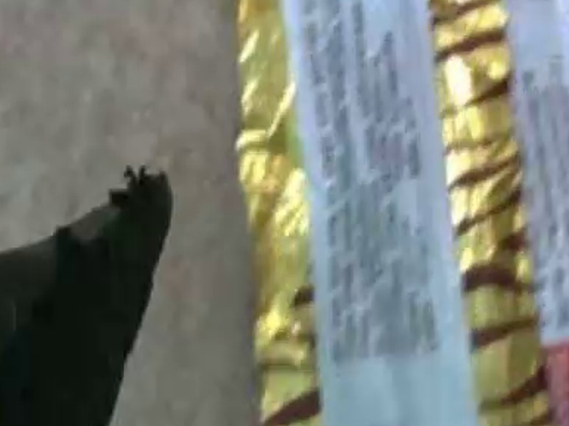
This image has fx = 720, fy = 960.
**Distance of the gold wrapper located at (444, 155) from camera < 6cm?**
no

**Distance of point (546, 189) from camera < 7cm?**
no

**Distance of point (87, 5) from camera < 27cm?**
yes

